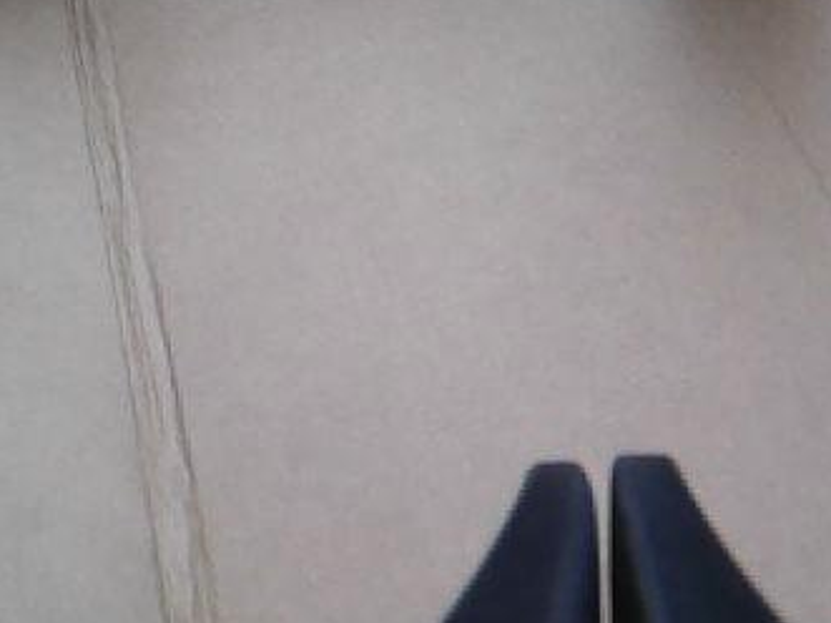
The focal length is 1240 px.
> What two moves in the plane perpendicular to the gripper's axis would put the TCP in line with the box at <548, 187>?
left 0.011 m, then down 0.036 m
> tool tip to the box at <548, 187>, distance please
0.214 m
